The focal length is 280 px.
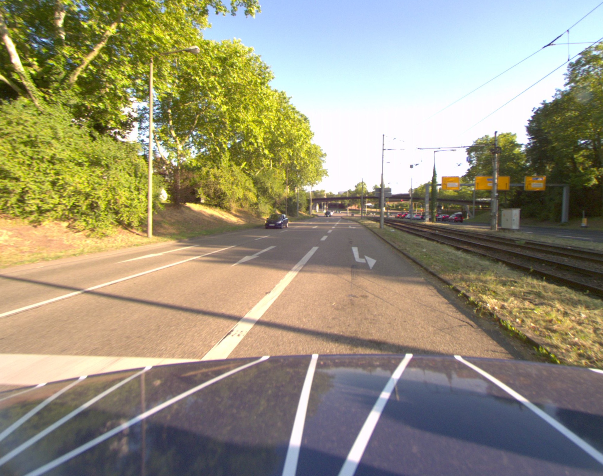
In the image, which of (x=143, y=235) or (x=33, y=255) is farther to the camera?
(x=143, y=235)

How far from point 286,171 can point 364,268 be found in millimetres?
52991

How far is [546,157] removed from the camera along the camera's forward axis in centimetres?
4079

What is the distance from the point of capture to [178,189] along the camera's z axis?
23.2m

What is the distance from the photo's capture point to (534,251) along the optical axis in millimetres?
12026

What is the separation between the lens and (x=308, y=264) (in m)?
9.29

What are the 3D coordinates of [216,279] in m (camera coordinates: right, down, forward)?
(-2.16, 1.04, 7.40)

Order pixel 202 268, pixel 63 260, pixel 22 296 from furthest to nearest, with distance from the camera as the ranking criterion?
pixel 63 260 → pixel 202 268 → pixel 22 296

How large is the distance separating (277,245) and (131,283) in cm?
796

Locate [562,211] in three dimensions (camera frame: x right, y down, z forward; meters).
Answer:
(38.07, -3.82, 38.16)

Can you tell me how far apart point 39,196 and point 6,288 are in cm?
695

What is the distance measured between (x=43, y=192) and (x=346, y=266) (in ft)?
41.9

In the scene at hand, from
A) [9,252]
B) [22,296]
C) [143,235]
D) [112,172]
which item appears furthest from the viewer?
[143,235]

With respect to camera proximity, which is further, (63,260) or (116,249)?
(116,249)

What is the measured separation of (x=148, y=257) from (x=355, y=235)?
12.6m

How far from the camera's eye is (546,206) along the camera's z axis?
141 ft

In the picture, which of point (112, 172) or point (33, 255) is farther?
point (112, 172)

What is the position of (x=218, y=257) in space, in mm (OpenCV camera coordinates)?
(-3125, 705, 10884)

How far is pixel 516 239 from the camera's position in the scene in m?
16.7

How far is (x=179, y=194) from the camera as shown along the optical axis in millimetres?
24087

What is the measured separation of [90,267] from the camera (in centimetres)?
932

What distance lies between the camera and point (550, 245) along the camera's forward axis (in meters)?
13.8

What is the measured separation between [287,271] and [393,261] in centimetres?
375
